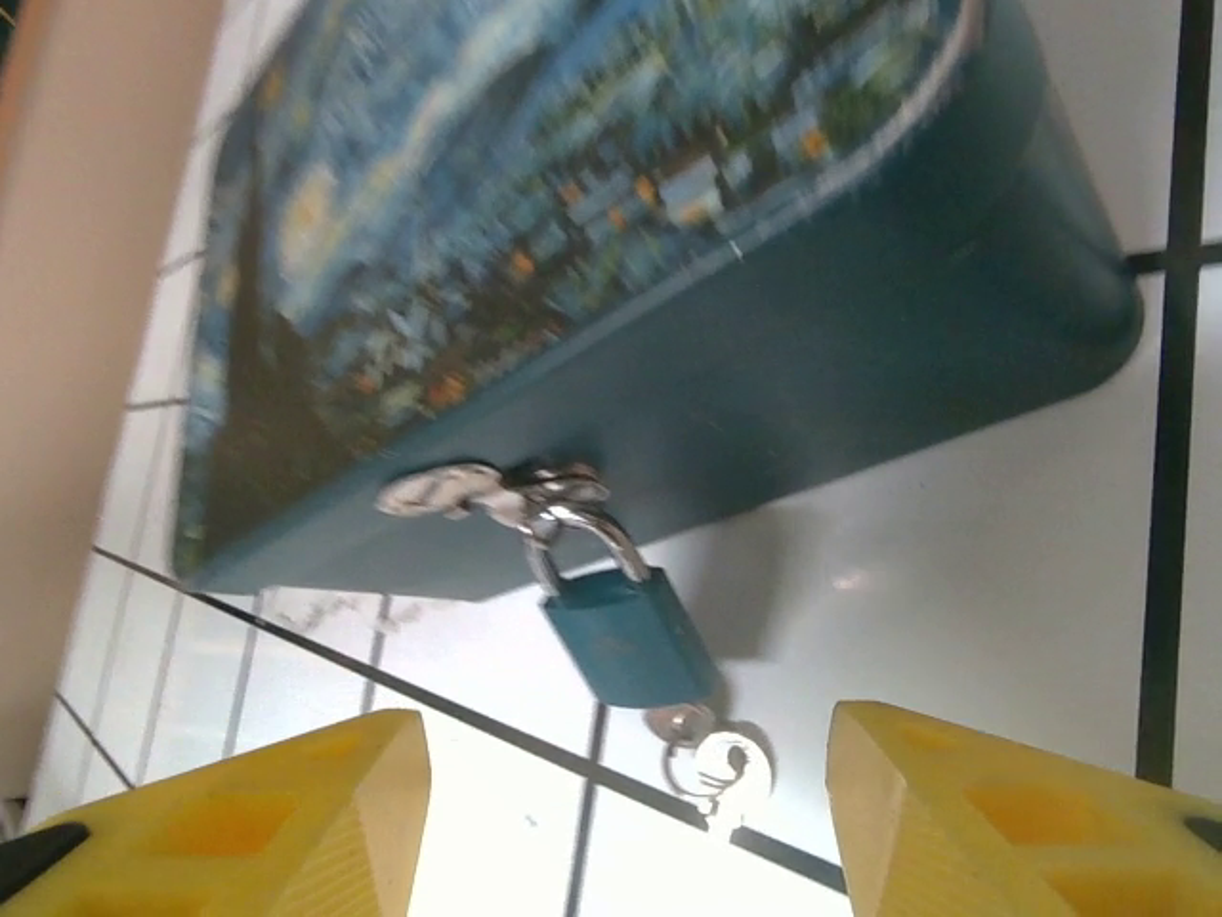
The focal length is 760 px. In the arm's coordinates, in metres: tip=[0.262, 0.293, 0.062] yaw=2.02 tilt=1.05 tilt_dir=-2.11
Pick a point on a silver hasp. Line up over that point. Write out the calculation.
Silver hasp: at (478, 493)
Spot straight below the gripper: (838, 739)
Error right in the image ≈ -0.020 m
Error up in the image ≈ 0.035 m
Image right, in the arm's axes = (cos(yaw), sin(yaw)) = (cos(2.02), sin(2.02)) = (-0.434, 0.901)
Image up, in the arm's axes = (-sin(yaw), cos(yaw)) = (-0.901, -0.434)
Move = error right × image right + error up × image up = -0.020 × (-0.434, 0.901) + 0.035 × (-0.901, -0.434) = (-0.023, -0.033) m
Target = tip + move = (0.262, 0.293) + (-0.023, -0.033) = (0.239, 0.260) m
Distance to move = √((-0.023)² + (-0.033)²) = 0.040 m
Lined up to begin with (within 0.02 m)? 0.040 ≥ 0.02, so no
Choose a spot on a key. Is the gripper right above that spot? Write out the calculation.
Key: at (716, 755)
Spot straight below the gripper: (838, 739)
Error right in the image ≈ -0.025 m
Error up in the image ≈ -0.002 m
Image right, in the arm's axes = (cos(yaw), sin(yaw)) = (cos(2.02), sin(2.02)) = (-0.434, 0.901)
Image up, in the arm's axes = (-sin(yaw), cos(yaw)) = (-0.901, -0.434)
Move = error right × image right + error up × image up = -0.025 × (-0.434, 0.901) + (-0.002) × (-0.901, -0.434) = (0.013, -0.022) m
Target = tip + move = (0.262, 0.293) + (0.013, -0.022) = (0.275, 0.271) m
Distance to move = √(0.013² + (-0.022)²) = 0.026 m
Lined up (within 0.02 m)? 0.026 ≥ 0.02, so no
